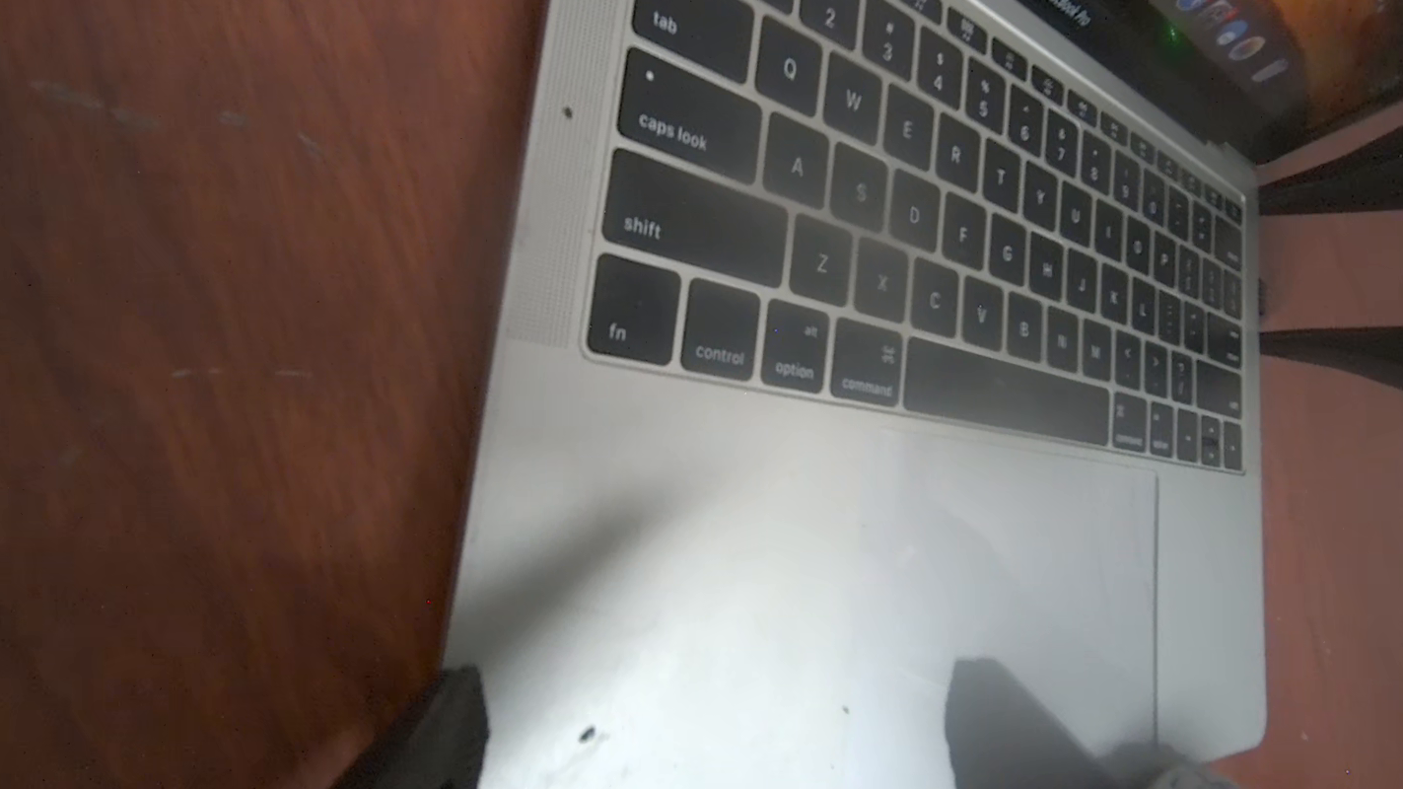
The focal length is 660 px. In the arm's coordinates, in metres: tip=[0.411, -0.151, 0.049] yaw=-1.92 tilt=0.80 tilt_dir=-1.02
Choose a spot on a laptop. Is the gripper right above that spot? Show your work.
Laptop: at (713, 573)
Going straight down, the gripper lands at: (640, 632)
Offset right in the image ≈ 0.015 m
Offset up in the image ≈ 0.008 m
Image right, in the arm's axes = (cos(yaw), sin(yaw)) = (cos(-1.92), sin(-1.92)) = (-0.342, -0.940)
Image up, in the arm's axes = (-sin(yaw), cos(yaw)) = (0.940, -0.342)
Move = offset right · image right + offset up · image up = 0.015 · (-0.342, -0.940) + 0.008 · (0.940, -0.342) = (0.002, -0.017) m
Goal = tip + move = (0.411, -0.151) + (0.002, -0.017) = (0.413, -0.168) m
Length of the move = √(0.002² + (-0.017)²) = 0.017 m
Lined up (within 0.02 m)? 0.017 < 0.02, so yes
